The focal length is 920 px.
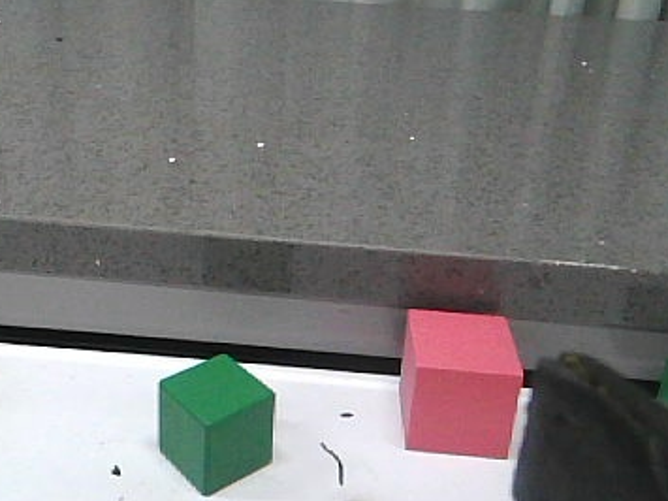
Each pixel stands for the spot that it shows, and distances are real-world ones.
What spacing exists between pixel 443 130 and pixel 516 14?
432mm

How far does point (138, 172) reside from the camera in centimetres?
64.5

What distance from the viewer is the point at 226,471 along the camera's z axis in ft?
1.668

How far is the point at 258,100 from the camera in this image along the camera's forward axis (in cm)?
79.2

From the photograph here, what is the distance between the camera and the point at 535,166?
71.0 cm

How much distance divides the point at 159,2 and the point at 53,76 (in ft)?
0.961

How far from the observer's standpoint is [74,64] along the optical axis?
842 millimetres

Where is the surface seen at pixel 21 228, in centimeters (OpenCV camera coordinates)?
(-19.9, -1.3, 57.3)

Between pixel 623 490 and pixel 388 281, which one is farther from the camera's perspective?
pixel 388 281

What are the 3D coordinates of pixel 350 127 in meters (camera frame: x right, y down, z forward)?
(0.014, -0.101, 0.755)

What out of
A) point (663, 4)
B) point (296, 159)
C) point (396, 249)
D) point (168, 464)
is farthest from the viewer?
point (663, 4)

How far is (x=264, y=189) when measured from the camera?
63.7cm

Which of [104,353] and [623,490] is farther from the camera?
[104,353]

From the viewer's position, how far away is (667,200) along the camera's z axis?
67.4cm

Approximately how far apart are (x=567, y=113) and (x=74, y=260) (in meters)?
0.456

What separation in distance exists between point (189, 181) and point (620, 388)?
56.1 cm

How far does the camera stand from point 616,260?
0.588 metres

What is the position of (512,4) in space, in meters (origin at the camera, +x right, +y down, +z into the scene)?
(0.221, -0.305, 1.159)

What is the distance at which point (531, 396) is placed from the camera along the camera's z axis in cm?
10.6

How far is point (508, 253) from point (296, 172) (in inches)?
6.59

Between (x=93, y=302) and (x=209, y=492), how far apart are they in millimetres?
163

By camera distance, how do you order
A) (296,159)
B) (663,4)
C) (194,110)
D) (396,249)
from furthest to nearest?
1. (663,4)
2. (194,110)
3. (296,159)
4. (396,249)

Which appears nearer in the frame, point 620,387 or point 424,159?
point 620,387
